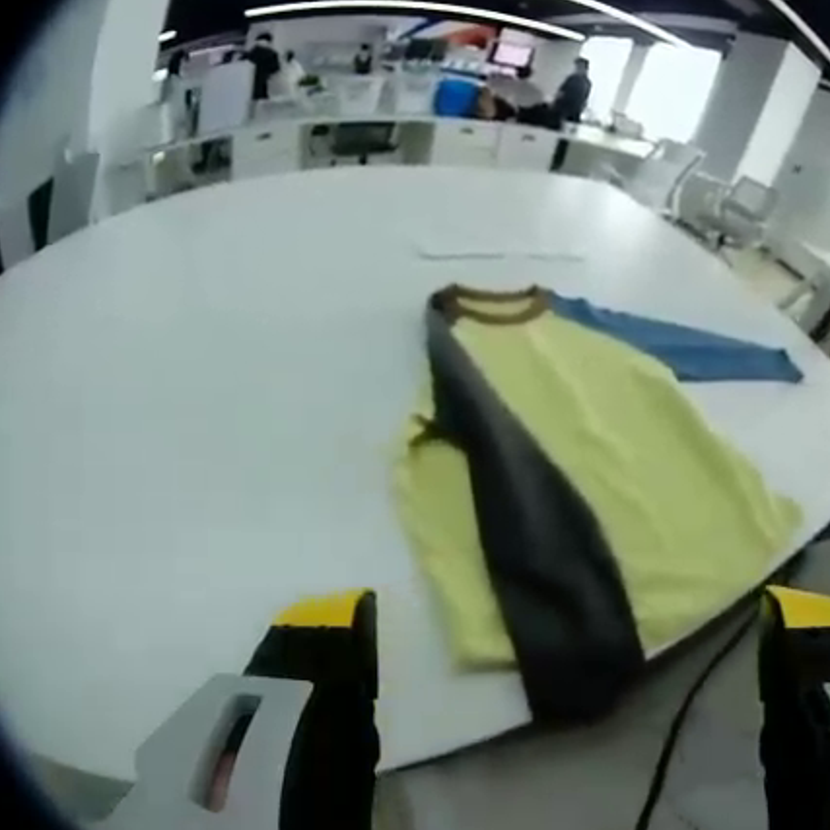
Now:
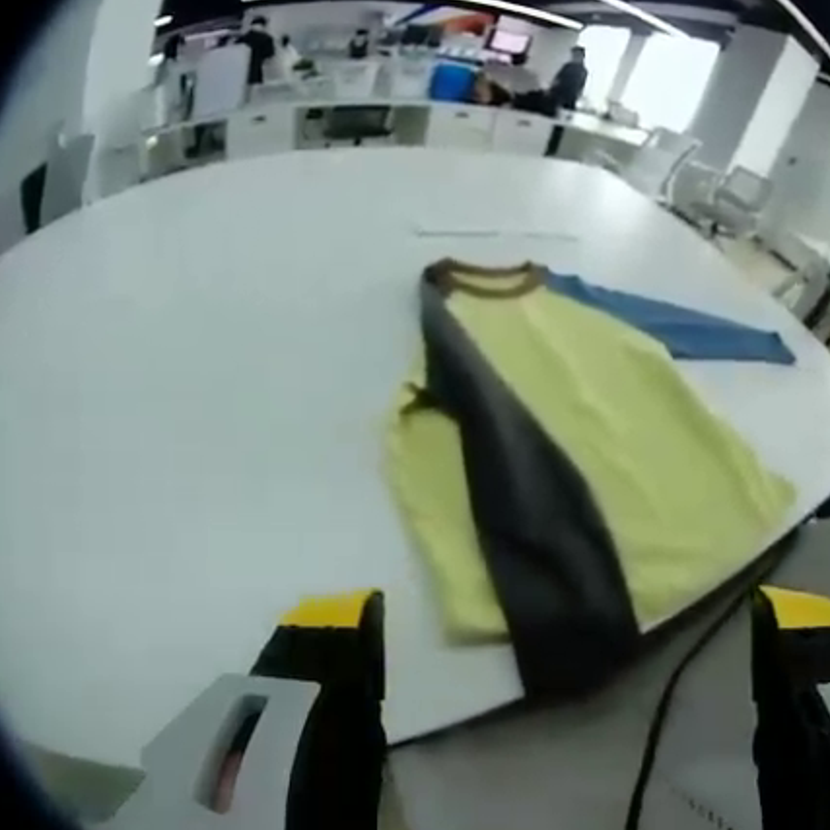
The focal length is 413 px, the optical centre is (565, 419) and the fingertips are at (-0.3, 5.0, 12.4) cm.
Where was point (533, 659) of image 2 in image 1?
[540, 686]
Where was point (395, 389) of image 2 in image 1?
[403, 420]
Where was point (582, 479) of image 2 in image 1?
[588, 508]
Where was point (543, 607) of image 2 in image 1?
[550, 637]
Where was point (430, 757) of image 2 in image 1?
[444, 778]
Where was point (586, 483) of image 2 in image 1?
[592, 512]
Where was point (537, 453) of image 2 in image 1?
[543, 484]
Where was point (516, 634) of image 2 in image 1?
[523, 662]
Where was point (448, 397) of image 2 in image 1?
[455, 428]
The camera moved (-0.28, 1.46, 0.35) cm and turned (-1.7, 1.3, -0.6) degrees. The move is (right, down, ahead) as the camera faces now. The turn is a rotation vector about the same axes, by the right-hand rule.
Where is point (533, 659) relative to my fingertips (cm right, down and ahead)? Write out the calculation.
In image 1: (540, 686)
Lens distortion: too large to triangulate
Estimated depth ≈ 21.6 cm
Right of the camera ≈ -1.9 cm
Down from the camera ≈ 14.3 cm
From the fingertips = (right, down, depth) − fingertips = (-1.9, 14.3, 21.6) − (-0.3, 5.0, 12.4) = (-1.6, 9.3, 9.2) cm
Would closing now pinch that exact spot? no
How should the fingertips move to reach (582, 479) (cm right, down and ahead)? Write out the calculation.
In image 1: (588, 508)
Lens distortion: too large to triangulate
Estimated depth ≈ 31.7 cm
Right of the camera = (x − centre x) × depth ÷ focal length = (582 − 565) × 31.7 ÷ 413 = 1.3 cm
Down from the camera = (y − centre y) × depth ÷ focal length = (479 − 419) × 31.7 ÷ 413 = 4.6 cm
From the fingertips = (right, down, depth) − fingertips = (1.3, 4.6, 31.7) − (-0.3, 5.0, 12.4) = (1.6, -0.4, 19.3) cm
Would closing now pinch that exact spot? no
